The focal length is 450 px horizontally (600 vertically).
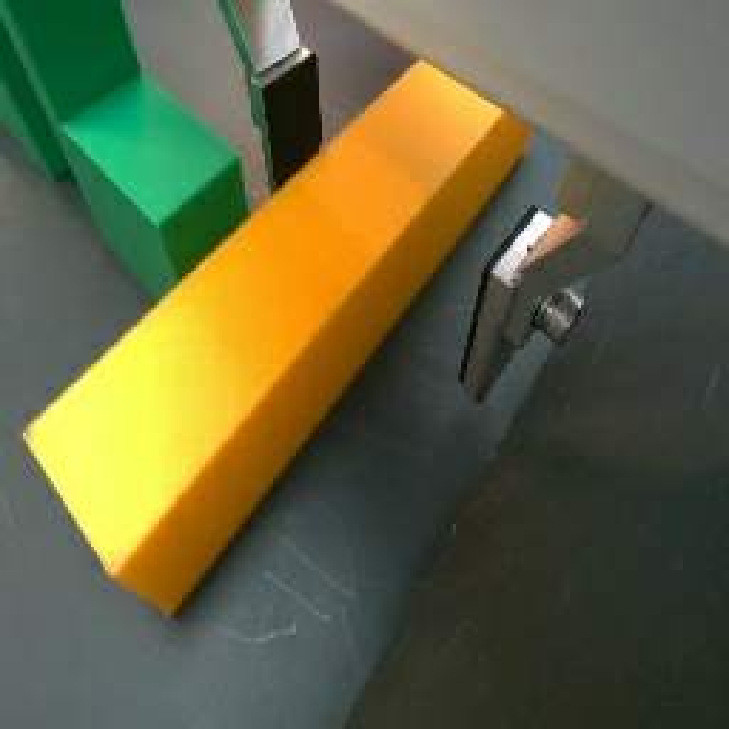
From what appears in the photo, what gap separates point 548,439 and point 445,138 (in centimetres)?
8.2

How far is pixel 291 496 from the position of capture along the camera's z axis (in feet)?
0.447

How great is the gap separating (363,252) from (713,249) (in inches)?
4.07

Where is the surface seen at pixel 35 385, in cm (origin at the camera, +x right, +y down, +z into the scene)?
(-11.0, 0.6, 15.0)

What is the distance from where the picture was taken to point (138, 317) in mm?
163

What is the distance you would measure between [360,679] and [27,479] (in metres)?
0.111

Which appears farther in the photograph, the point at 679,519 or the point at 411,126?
the point at 411,126

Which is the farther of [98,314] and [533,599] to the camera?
[98,314]

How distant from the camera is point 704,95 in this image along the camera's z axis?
46mm

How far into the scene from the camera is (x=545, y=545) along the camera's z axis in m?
0.101

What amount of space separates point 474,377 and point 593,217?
0.176 ft

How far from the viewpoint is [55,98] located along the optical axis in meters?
0.133

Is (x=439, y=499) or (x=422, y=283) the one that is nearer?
(x=439, y=499)

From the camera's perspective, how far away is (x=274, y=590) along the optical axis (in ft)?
0.409

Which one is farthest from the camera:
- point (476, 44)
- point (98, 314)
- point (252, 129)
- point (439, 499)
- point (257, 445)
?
point (252, 129)

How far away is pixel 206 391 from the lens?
0.108m

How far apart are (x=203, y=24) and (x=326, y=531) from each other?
0.229m

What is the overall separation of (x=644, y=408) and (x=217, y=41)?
0.243 metres

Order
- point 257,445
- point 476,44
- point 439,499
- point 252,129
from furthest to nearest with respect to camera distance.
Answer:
point 252,129 > point 439,499 > point 257,445 > point 476,44

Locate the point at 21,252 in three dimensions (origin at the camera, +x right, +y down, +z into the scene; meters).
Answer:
(-0.133, -0.034, 0.175)

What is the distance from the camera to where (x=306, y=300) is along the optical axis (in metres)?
0.120

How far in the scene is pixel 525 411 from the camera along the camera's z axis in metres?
0.137

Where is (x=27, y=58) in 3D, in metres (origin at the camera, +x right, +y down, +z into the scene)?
(-0.095, -0.066, 0.127)
